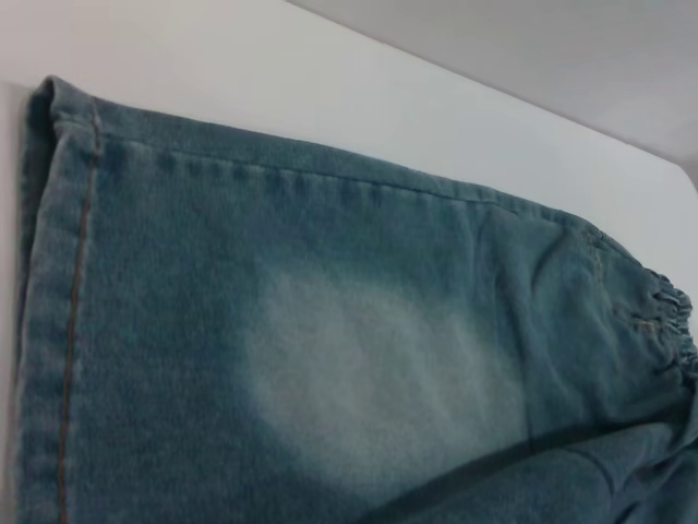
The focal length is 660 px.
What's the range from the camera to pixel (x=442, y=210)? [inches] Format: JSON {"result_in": 15.1}
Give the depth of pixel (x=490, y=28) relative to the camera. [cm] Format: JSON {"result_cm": 42.1}
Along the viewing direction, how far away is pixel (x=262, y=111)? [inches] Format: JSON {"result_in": 12.7}
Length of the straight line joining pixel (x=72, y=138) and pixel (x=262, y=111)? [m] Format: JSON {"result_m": 0.103}
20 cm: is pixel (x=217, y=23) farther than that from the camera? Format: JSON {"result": true}
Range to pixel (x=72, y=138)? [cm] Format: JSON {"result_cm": 24.3}
